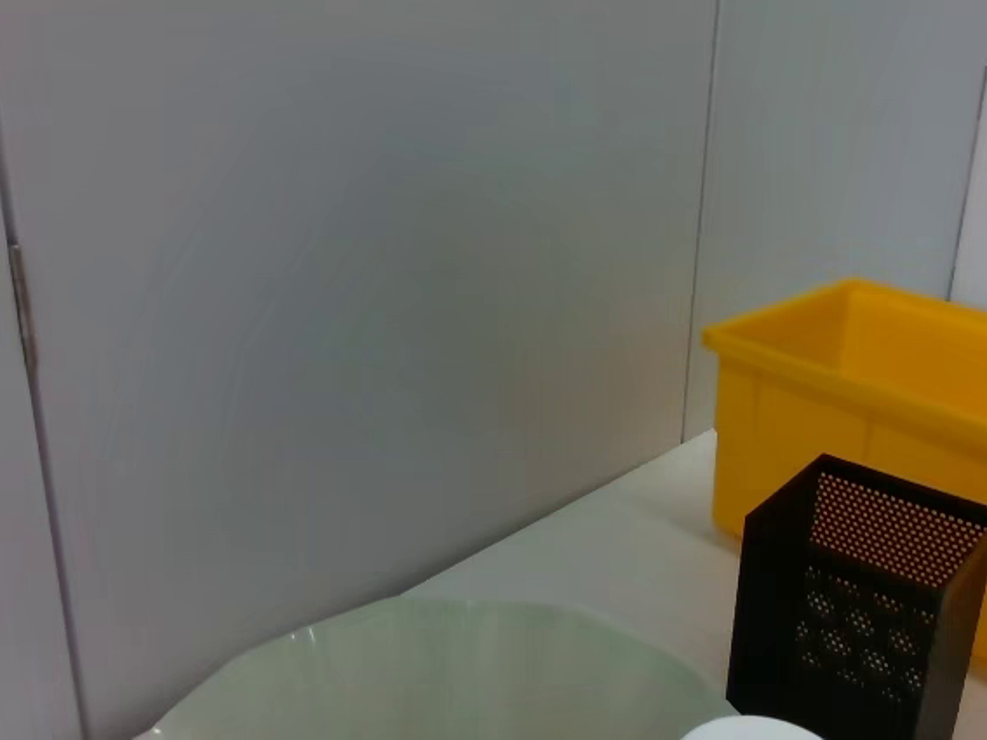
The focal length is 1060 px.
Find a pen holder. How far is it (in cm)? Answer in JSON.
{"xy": [853, 601], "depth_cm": 37.6}
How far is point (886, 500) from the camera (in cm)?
43.4
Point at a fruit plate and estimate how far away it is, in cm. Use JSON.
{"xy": [446, 655], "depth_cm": 43.0}
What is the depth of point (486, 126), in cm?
50.8
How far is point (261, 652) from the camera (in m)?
0.41
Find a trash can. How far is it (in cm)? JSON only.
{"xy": [916, 376], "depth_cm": 61.0}
